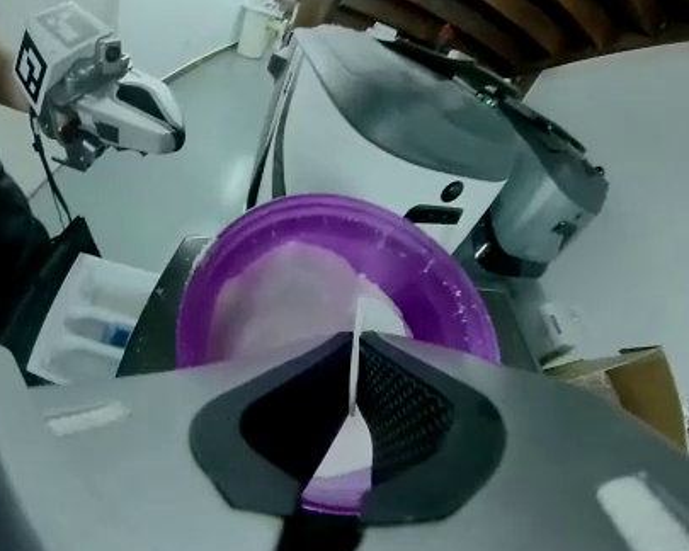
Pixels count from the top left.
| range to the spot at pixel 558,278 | 108 centimeters |
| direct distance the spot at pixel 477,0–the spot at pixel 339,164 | 129 centimeters |
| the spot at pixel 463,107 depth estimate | 31 centimeters |
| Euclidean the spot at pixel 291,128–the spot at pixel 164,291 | 39 centimeters |
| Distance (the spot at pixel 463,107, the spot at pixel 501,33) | 138 centimeters |
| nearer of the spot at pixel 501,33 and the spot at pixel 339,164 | the spot at pixel 339,164 |
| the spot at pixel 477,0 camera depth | 67 centimeters |
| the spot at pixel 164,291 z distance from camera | 25 centimeters |
